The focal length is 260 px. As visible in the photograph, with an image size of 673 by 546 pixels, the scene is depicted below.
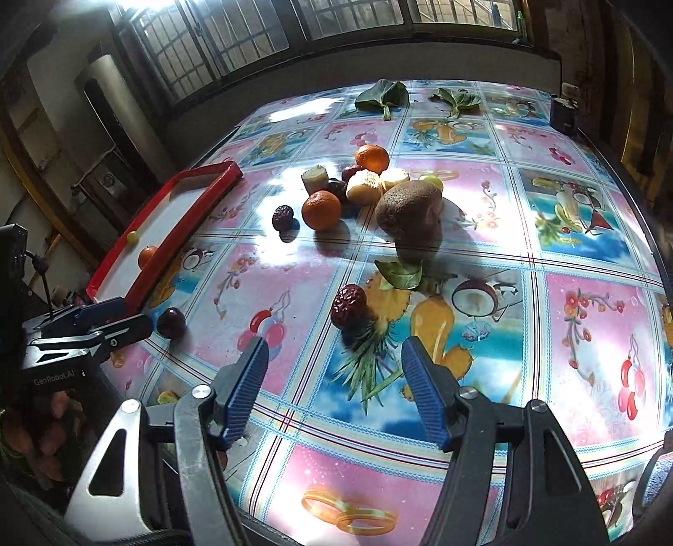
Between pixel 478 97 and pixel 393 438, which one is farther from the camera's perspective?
pixel 478 97

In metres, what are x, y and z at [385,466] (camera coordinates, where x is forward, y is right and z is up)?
(0.110, 0.028, -0.102)

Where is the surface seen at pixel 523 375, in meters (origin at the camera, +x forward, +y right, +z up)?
(0.116, 0.114, -0.059)

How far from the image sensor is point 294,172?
323 mm

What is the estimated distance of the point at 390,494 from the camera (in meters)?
0.10

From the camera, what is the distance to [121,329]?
0.13m

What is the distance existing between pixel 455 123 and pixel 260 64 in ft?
4.83

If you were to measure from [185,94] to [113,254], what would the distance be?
6.609ft

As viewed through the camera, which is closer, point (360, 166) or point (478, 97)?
point (360, 166)

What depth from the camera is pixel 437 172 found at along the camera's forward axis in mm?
247

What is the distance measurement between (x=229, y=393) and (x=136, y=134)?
213.8 cm

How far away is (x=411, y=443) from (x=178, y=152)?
231.6 centimetres

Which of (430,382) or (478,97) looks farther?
(478,97)

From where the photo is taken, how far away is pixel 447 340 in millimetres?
147

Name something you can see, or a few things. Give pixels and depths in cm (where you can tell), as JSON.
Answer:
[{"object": "wrinkled red date", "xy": [348, 306], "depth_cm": 16.1}, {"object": "small leaf", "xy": [399, 275], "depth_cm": 18.5}, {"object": "dark box", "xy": [563, 113]}]

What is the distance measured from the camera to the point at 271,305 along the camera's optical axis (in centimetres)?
20.2

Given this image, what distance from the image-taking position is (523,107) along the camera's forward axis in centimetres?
31.1

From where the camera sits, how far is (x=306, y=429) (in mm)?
135
